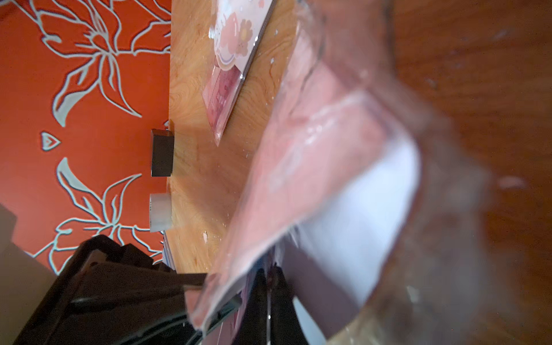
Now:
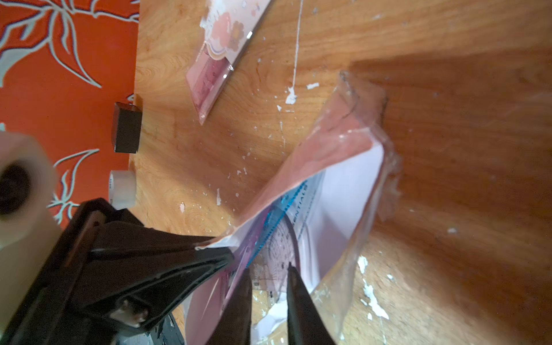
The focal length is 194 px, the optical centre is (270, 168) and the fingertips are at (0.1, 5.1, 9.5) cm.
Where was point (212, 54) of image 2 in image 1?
[221, 65]
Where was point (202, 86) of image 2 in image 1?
[216, 103]
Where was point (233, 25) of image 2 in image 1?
[241, 25]
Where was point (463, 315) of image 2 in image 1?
out of view
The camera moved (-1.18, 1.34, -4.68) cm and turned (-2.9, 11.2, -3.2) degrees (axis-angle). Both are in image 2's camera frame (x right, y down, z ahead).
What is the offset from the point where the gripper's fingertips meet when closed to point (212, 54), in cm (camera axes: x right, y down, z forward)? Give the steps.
Same point in image 1: (221, 65)
Lens distortion: small
With the camera's turn undone = (221, 65) rotated by (2.9, -11.2, 3.2) degrees = (183, 40)
Shift in x = 183 - 212 = -29 px
Pixels from centre = 183 - 270 = -87 px
Depth = (focal length · move right - pixels from centre · move ahead) / shift = (194 · (-1.18) - (-87) · (-4.68)) / (-29) = (-228.92 - 407.16) / (-29) = -636.08 / (-29) = 21.9 cm
Right of the camera ≈ -6.5 cm
Down from the camera ≈ -12.0 cm
From the fingertips = (right, down, depth) - fingertips = (-6.5, -12.0, 21.9) - (0.1, 5.1, 9.5) = (-6.6, -17.1, 12.4) cm
Is that point where the fingertips would close? no
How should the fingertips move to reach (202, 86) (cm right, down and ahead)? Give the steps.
Same point in image 1: (216, 103)
Lens distortion: small
With the camera's turn undone = (216, 103) rotated by (2.9, -11.2, 3.2) degrees = (175, 82)
Shift in x = 175 - 202 = -27 px
Pixels from centre = 175 - 270 = -95 px
Depth = (focal length · move right - pixels from centre · move ahead) / shift = (194 · (-1.18) - (-95) · (-4.68)) / (-27) = (-228.92 - 444.6) / (-27) = -673.52 / (-27) = 24.9 cm
Right of the camera ≈ -8.7 cm
Down from the camera ≈ -9.8 cm
From the fingertips = (right, down, depth) - fingertips = (-8.7, -9.8, 24.9) - (0.1, 5.1, 9.5) = (-8.8, -14.9, 15.4) cm
Is that point where the fingertips would close? no
